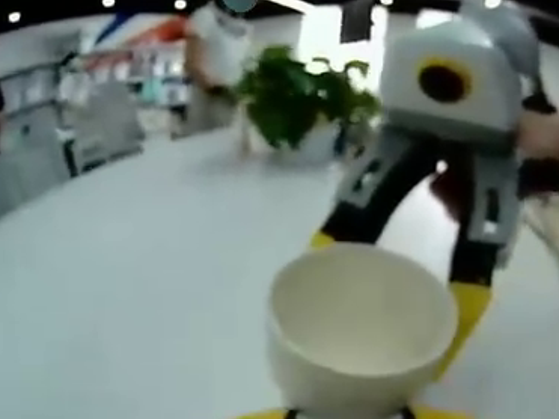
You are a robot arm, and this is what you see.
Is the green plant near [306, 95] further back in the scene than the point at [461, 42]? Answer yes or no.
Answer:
Yes
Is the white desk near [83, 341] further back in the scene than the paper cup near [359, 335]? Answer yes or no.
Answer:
Yes
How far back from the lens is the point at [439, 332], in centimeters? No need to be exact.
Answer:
I'd say 11 cm.
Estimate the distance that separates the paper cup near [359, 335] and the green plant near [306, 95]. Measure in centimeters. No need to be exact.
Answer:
Close to 64 cm.
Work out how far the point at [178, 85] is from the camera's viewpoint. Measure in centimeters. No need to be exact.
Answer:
Roughly 489 cm from the viewpoint.
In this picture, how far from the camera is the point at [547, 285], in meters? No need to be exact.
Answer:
0.32 m.
